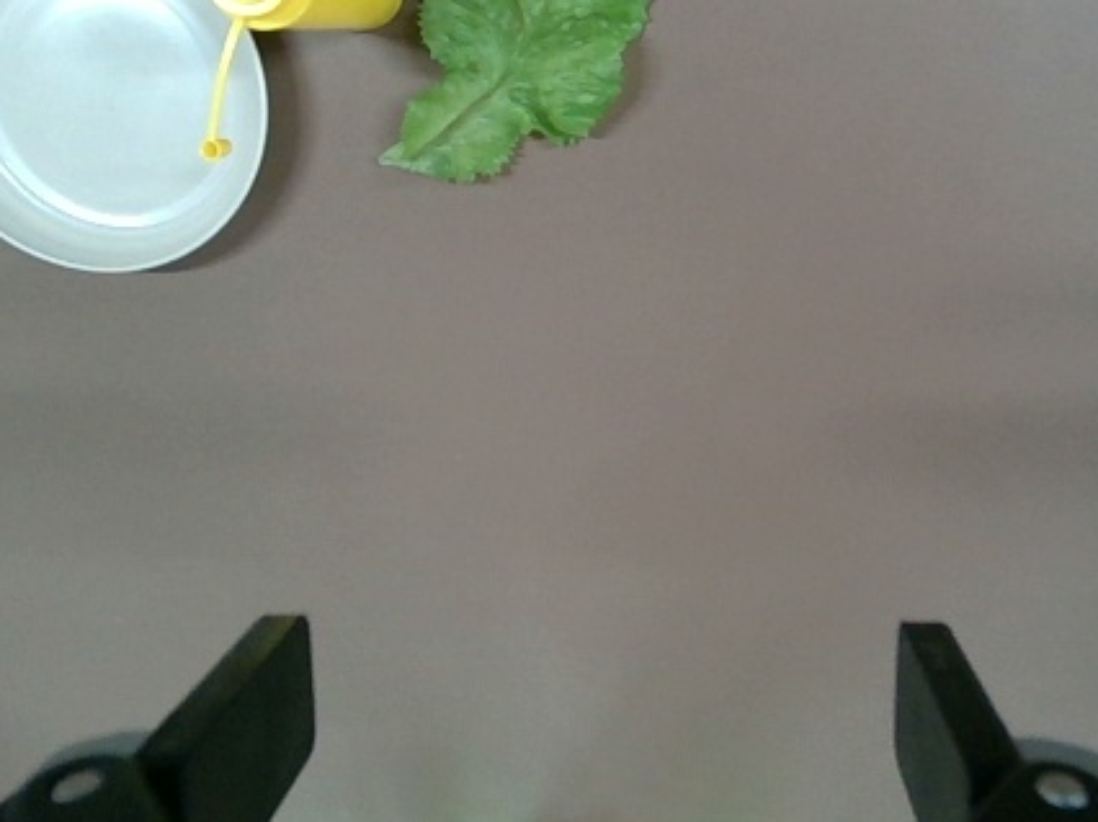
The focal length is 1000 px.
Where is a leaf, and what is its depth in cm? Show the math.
Position in the image: (532, 14)
Edge pixels: (420, 25), (621, 79)
Size in pixels = √((621 − 420)² + (79 − 25)²) = 208 px
Real size ≈ 11.0 cm
Distance from the camera = focal length × real size / size in pixels = 1000 × 11.0 / 208 = 52.9 cm
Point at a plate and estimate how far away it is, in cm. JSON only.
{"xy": [63, 39], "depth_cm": 54.6}
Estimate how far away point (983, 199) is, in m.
0.554
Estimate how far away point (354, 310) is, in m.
0.583
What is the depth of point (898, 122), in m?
0.545
